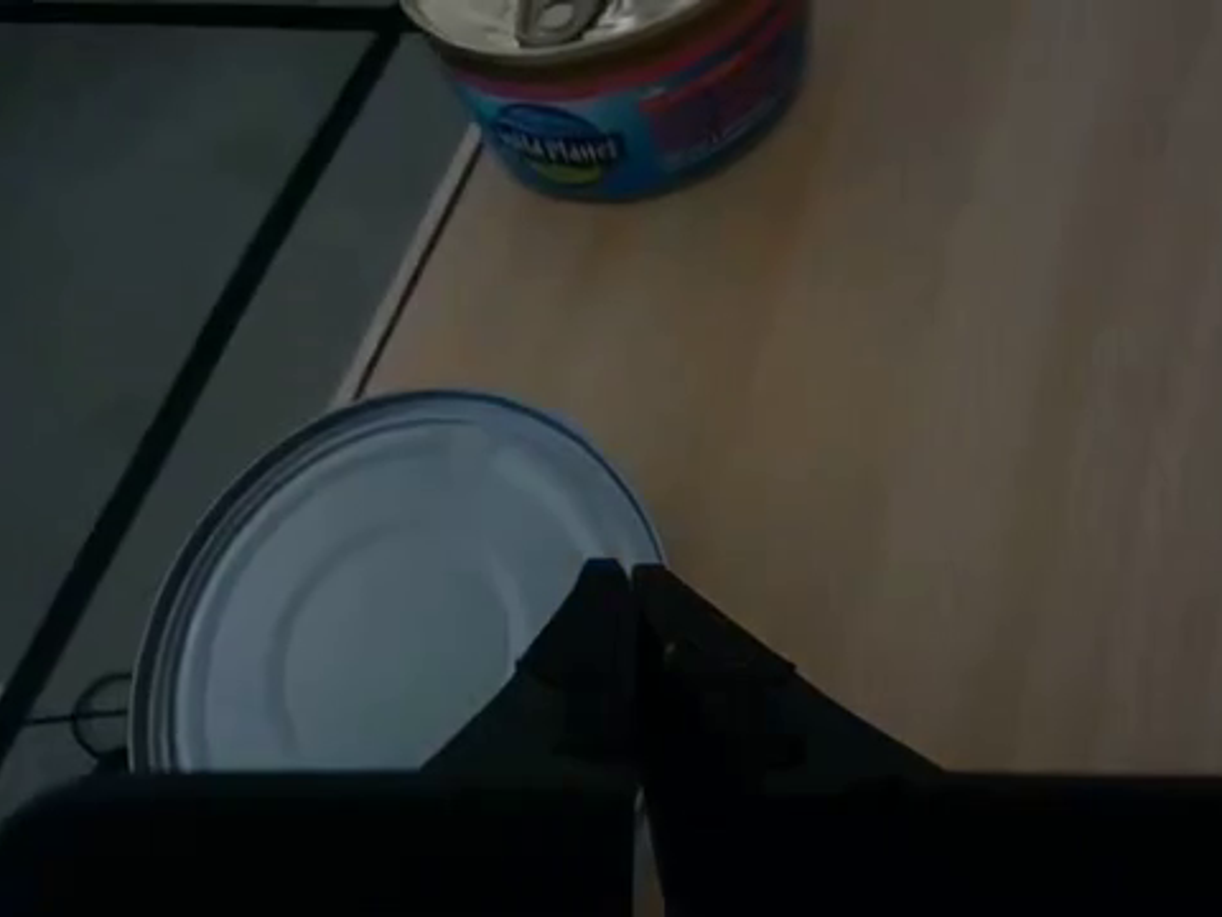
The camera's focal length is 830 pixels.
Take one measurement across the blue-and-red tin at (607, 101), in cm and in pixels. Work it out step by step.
Actual size ≈ 6.7 cm
Opposite edges: (464, 101), (790, 101)
Size in pixels = 790 - 464 = 326 px
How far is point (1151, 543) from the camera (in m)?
0.123
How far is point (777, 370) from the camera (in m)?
0.151
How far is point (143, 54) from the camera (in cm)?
171.8
